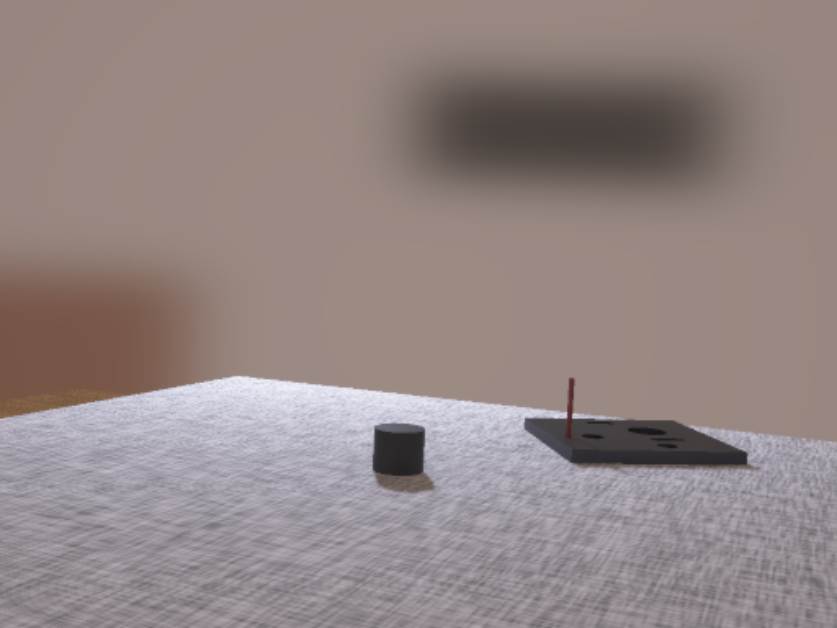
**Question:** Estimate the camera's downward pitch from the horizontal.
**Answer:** 4°

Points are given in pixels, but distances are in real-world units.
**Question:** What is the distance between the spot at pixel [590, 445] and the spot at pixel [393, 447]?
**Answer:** 24.2 centimeters

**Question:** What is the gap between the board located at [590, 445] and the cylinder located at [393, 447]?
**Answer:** 16.7 centimeters

